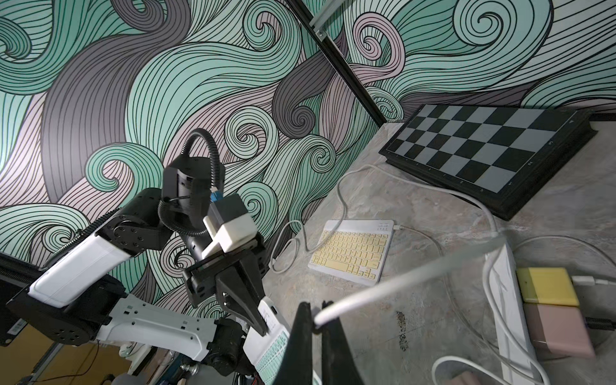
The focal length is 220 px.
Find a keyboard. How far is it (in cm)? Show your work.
Position in the image: (349, 258)
Edge pixels: (342, 278), (358, 220)
Size in the image = sqrt((358 - 342)**2 + (278 - 220)**2) = 60 px
Actual size ~ 14.8 cm
Distance = focal length * actual size / size in the image = 220 * 14.8 / 60 = 54.3 cm
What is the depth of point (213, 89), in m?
0.647
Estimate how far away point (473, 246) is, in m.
0.357
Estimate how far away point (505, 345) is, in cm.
23.7
